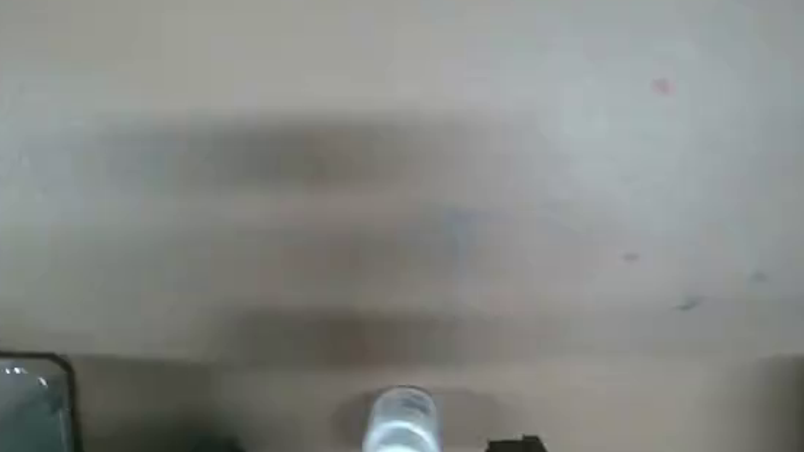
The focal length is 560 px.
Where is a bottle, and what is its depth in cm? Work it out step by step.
Position in the image: (400, 449)
Endpoints: (362, 447), (441, 447)
Span in the image = 441 − 362 = 79 px
Physical span ≈ 3.4 cm
Depth = focal length × physical span ÷ span in the image = 560 × 3.4 ÷ 79 = 24.1 cm
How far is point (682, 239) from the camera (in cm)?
26.5
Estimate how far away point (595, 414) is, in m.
0.29
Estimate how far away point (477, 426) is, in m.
0.29
